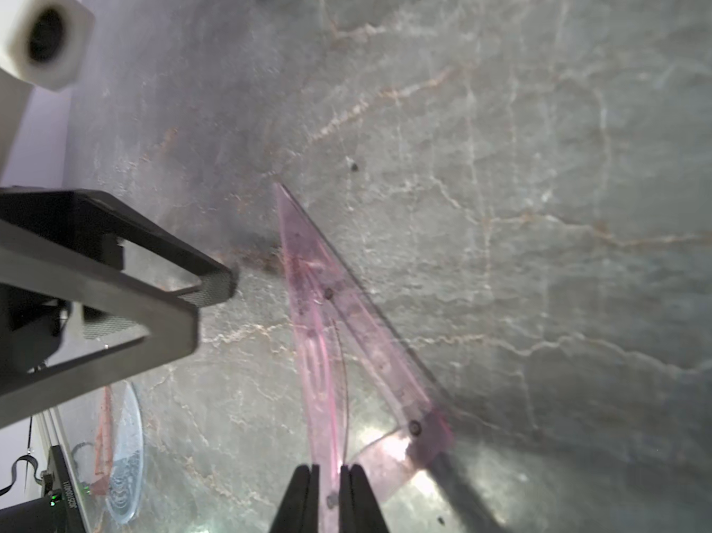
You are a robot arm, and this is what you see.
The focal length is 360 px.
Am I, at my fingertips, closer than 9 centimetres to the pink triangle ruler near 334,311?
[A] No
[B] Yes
[B] Yes
